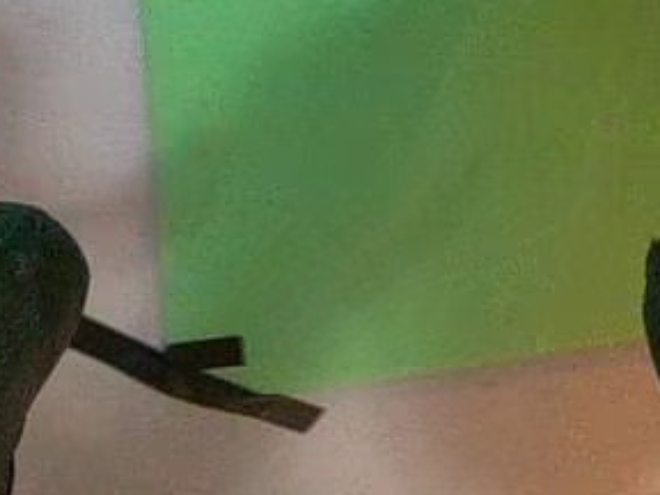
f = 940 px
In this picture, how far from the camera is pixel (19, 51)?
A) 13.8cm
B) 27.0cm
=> B
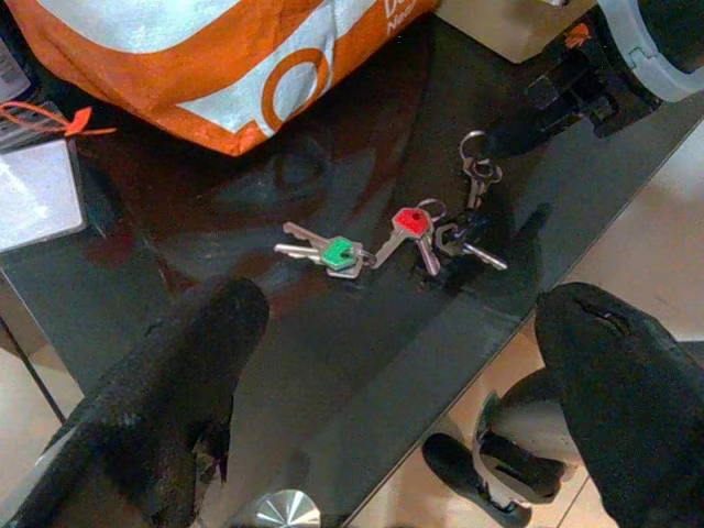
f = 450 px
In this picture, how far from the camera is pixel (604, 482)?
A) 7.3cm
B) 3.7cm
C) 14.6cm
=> A
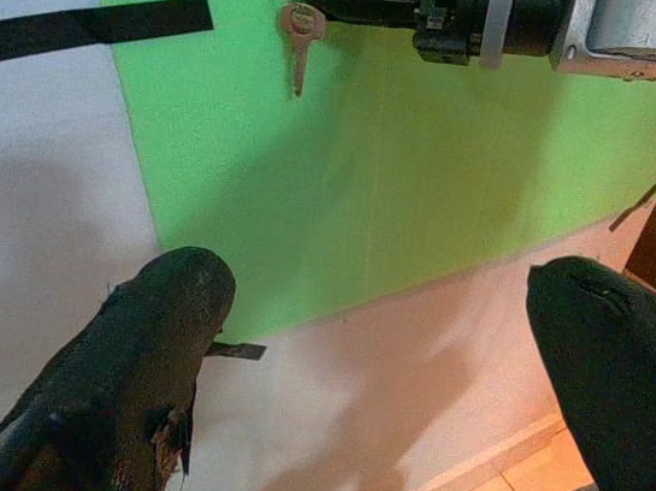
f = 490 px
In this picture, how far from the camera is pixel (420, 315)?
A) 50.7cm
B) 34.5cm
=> A
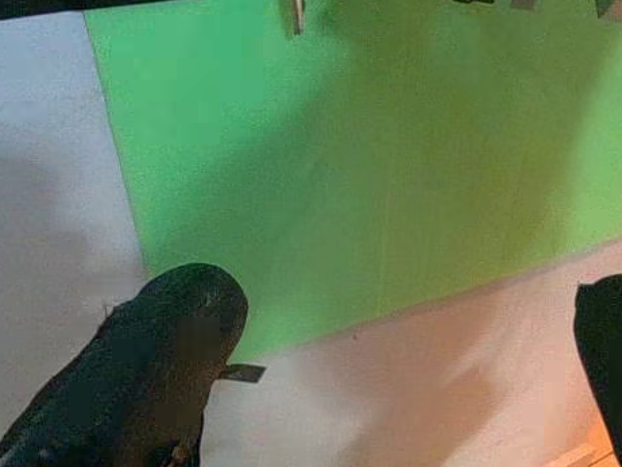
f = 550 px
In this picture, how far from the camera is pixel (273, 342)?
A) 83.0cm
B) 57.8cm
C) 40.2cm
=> C
